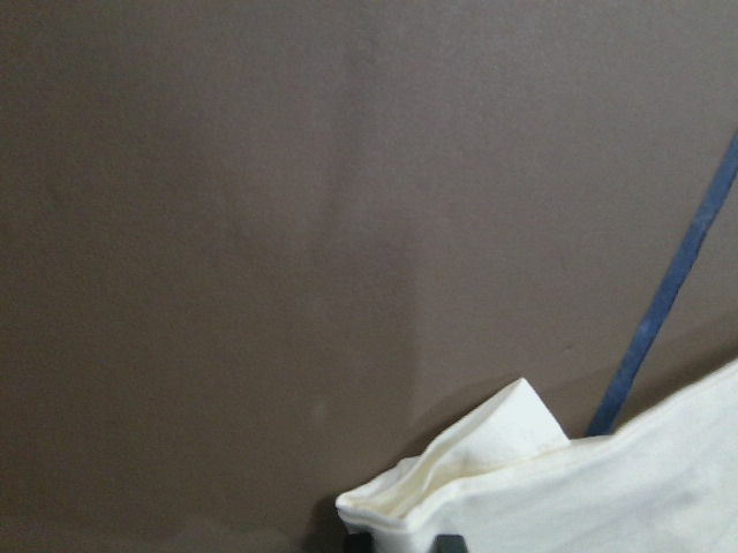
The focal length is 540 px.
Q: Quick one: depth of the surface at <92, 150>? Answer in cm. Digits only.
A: 11.7
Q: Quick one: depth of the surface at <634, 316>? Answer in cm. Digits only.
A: 17.6
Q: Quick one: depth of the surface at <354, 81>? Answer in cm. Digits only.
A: 13.2
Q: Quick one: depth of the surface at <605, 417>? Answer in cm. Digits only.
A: 17.8
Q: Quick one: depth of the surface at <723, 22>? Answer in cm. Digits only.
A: 16.8
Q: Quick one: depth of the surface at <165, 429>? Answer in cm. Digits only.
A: 13.1
